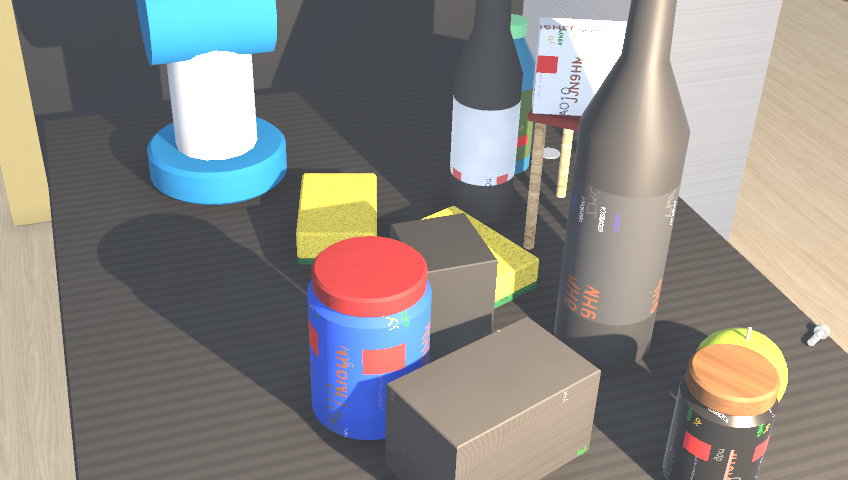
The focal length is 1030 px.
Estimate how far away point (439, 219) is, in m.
0.774
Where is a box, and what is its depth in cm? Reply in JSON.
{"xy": [573, 62], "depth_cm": 81.4}
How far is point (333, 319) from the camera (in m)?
0.658
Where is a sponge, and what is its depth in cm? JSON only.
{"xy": [334, 211], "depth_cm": 90.3}
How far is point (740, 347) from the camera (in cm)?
65.7
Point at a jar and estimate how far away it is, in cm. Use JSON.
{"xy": [722, 415], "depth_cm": 62.7}
